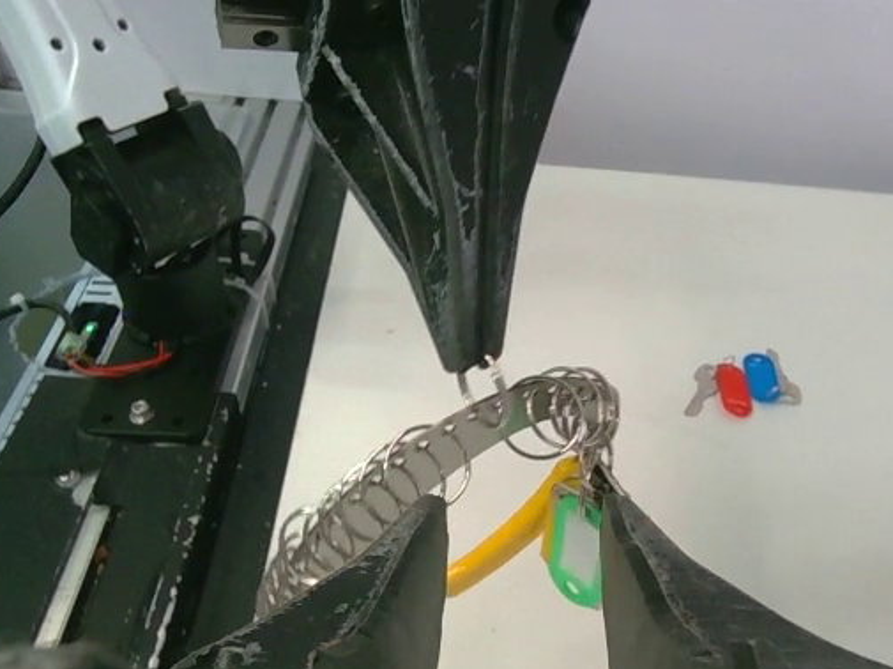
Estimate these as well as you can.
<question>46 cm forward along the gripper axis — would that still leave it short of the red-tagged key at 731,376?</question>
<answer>No</answer>
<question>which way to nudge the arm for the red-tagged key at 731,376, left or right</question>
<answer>Right</answer>
